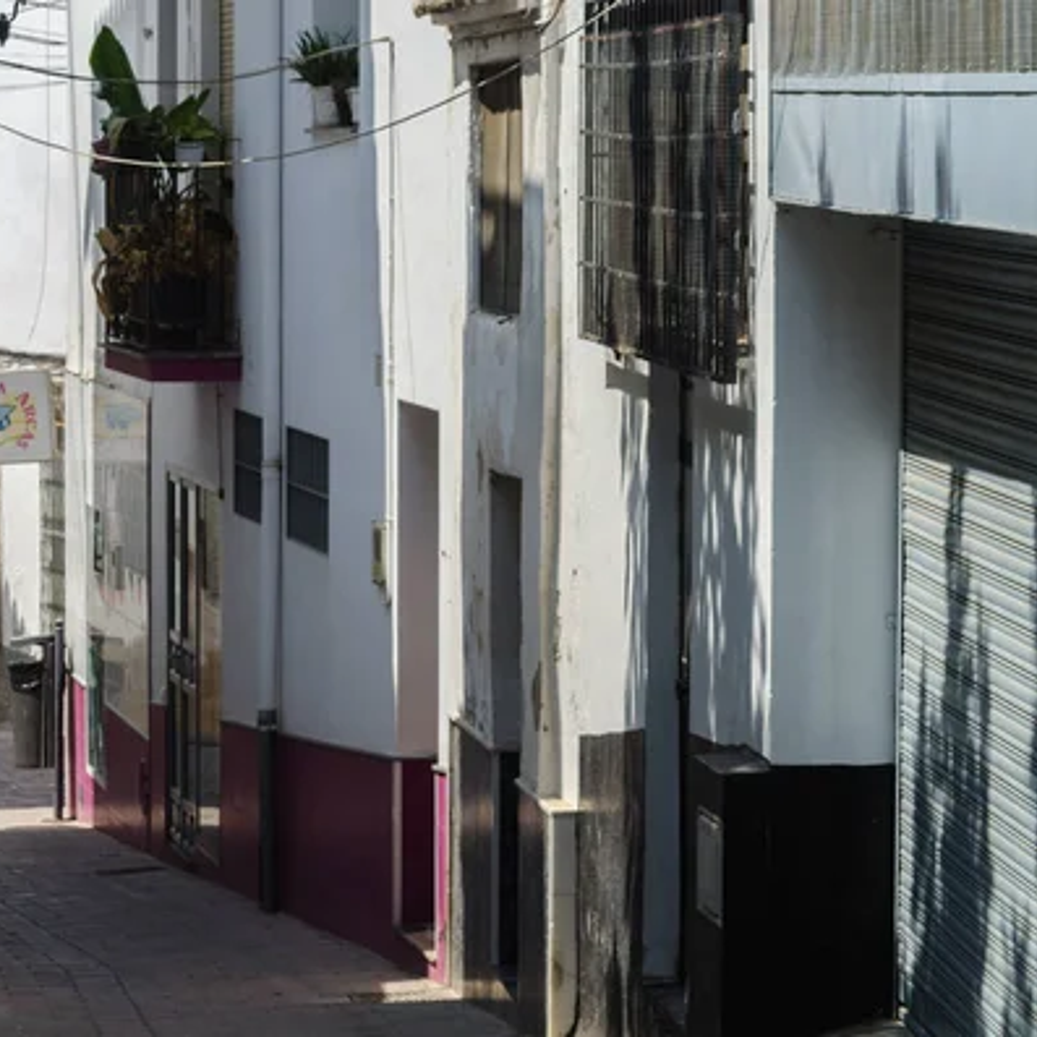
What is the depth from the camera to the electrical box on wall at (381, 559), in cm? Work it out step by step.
Edges: (380, 521), (380, 590)
Real size parallel to the image plane ≈ 38.8 cm
Size in pixels = 590 - 521 = 69 px
Focal length ≈ 2900 px
Distance from the camera = focal length × real size / size in pixels = 2900 × 38.8 / 69 = 1630.7 cm
